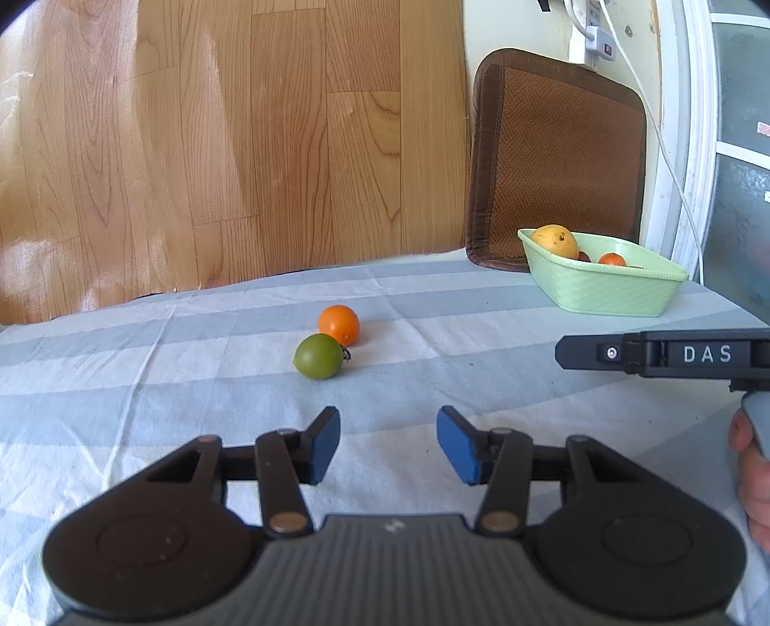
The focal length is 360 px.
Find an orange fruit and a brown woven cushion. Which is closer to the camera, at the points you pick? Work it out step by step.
Orange fruit: at (340, 325), depth ~ 25.5 cm
Brown woven cushion: at (558, 154), depth ~ 44.7 cm
Compare the depths: 25.5 < 44.7
Closer: orange fruit
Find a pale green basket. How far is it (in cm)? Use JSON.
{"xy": [606, 292], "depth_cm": 29.4}
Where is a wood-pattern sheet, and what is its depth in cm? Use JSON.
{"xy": [241, 145], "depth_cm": 35.4}
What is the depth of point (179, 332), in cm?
28.7
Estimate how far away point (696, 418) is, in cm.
17.7
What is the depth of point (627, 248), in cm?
40.1
